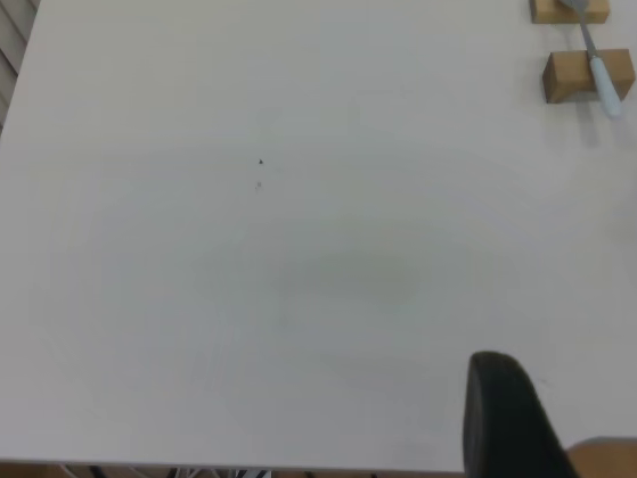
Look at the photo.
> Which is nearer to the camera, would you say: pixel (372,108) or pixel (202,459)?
Pixel (202,459).
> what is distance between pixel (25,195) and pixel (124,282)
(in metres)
0.117 m.
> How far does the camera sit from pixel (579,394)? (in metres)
0.463 m.
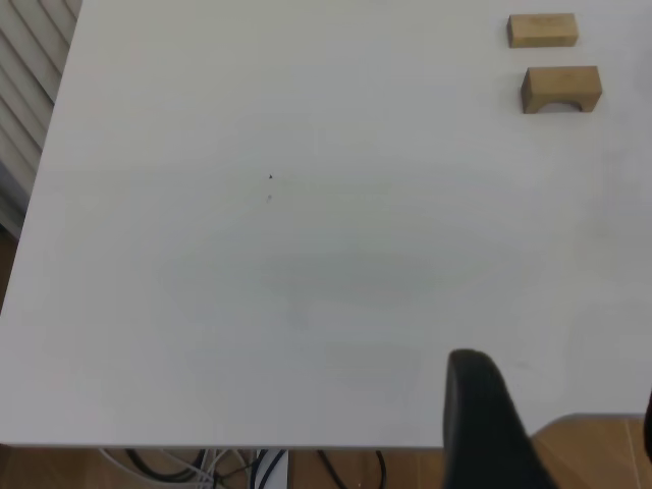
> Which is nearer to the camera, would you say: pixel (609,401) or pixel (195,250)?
Pixel (609,401).
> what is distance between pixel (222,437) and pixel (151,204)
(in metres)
0.218 m.
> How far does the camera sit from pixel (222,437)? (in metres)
0.464 m.
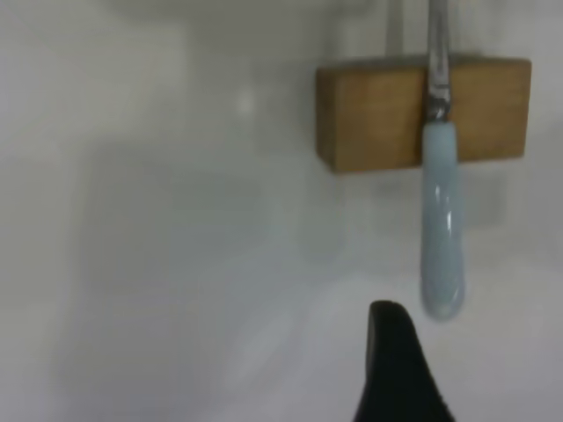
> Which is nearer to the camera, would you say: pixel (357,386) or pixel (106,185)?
Pixel (106,185).
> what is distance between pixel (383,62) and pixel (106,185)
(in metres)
0.113 m.
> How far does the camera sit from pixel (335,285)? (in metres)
0.225 m.
